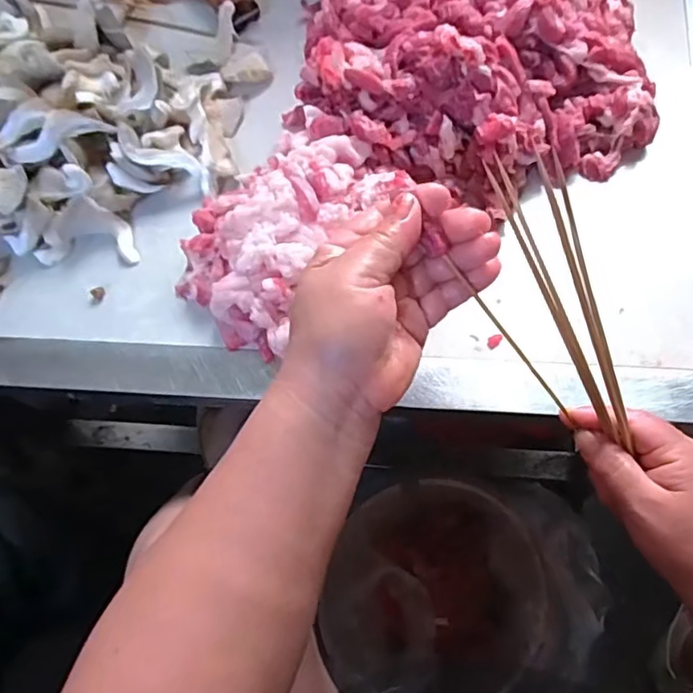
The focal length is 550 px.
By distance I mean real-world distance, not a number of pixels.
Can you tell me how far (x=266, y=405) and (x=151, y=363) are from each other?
0.578 feet

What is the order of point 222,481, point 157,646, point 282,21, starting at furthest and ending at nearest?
1. point 282,21
2. point 222,481
3. point 157,646

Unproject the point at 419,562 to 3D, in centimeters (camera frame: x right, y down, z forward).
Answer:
(9.5, 27.2, 66.5)

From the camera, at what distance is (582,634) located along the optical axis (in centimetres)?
49.7

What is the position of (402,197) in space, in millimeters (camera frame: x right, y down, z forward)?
(33, -77, 300)

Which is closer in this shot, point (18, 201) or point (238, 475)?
point (238, 475)

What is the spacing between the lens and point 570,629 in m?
0.50

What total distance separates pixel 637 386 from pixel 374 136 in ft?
0.86

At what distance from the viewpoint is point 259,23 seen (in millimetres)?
552

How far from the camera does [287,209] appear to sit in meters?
0.40

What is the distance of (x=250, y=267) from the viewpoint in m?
0.40

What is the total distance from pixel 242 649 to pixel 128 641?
0.154 ft

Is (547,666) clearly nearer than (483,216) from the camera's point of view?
No

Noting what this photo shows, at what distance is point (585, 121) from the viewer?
0.41m

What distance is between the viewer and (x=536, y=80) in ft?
1.34

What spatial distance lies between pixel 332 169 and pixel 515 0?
0.18m

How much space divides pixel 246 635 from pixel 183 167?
35.4cm

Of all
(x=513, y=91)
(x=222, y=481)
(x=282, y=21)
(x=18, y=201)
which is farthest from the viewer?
(x=282, y=21)

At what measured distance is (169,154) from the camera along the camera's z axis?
47.7cm

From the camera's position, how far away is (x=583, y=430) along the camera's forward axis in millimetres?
320

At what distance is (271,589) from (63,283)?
319mm

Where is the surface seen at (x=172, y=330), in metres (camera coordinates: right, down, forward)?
(-0.121, -0.009, 0.436)

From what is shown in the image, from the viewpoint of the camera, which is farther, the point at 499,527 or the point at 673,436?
the point at 499,527
